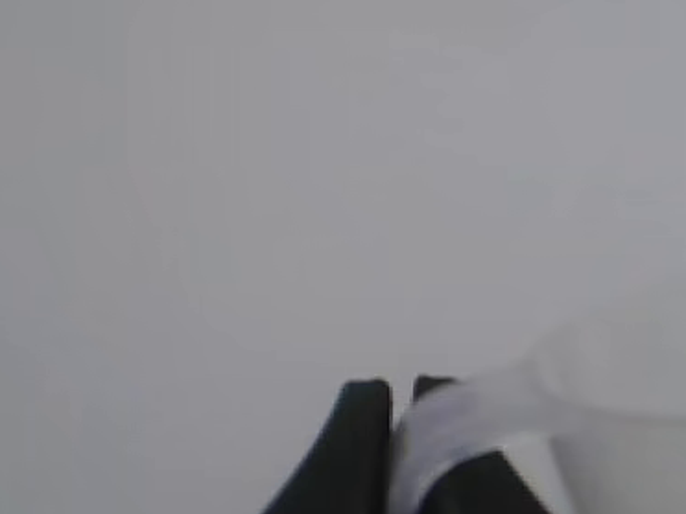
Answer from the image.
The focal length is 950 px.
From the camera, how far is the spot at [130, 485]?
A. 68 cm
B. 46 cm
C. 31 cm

B

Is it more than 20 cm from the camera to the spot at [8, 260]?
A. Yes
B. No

A

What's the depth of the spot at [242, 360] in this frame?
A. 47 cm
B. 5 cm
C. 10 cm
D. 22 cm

A

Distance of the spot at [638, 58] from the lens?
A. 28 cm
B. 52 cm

B

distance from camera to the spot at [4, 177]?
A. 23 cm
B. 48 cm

B

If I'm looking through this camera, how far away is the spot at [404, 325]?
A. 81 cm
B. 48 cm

B

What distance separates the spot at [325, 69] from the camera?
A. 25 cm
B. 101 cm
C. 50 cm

C

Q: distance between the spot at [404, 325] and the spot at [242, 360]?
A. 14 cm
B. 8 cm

B

